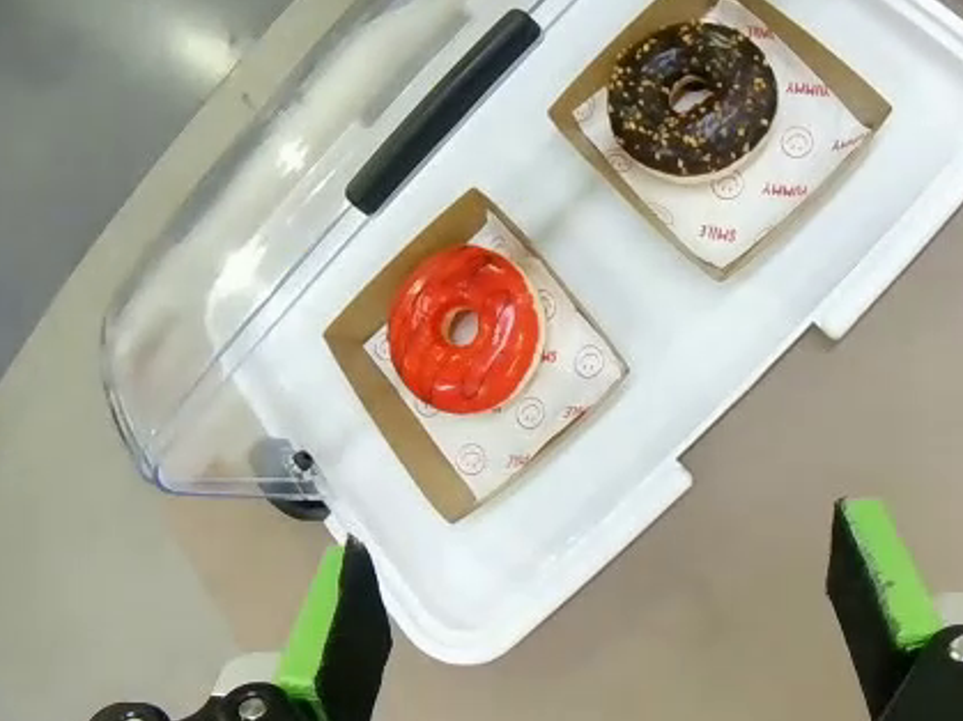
Question: To swap the chocolate donut at x=683, y=60 and the boxed red donut at x=460, y=458, which way should someone at the camera slide the boxed red donut at x=460, y=458, left or right?
Answer: Right.

Question: Which side edge of the image does the boxed red donut at x=460, y=458 manage to be nearer to than the chocolate donut at x=683, y=60, right or left?
Answer: Left.

